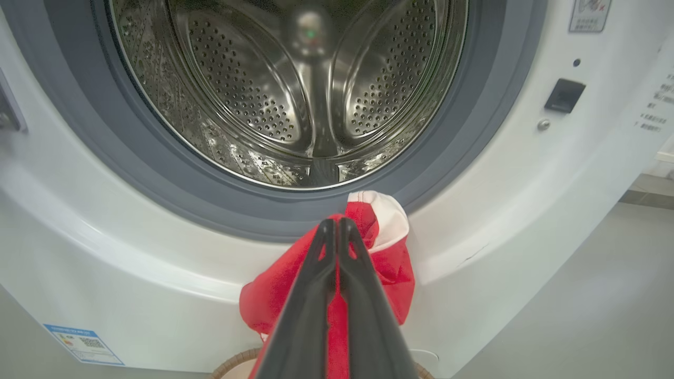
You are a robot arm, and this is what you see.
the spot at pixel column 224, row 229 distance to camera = 23.9 centimetres
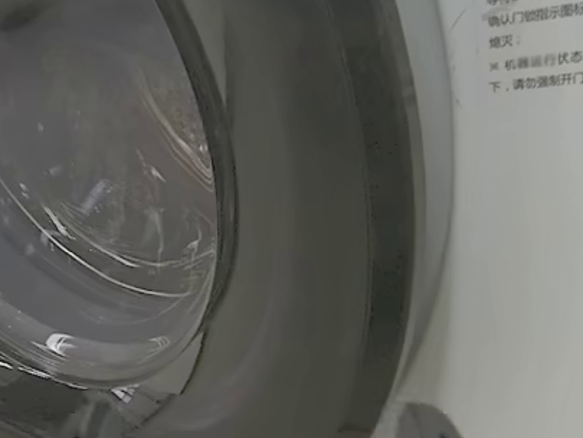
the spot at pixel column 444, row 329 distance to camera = 29.5 centimetres
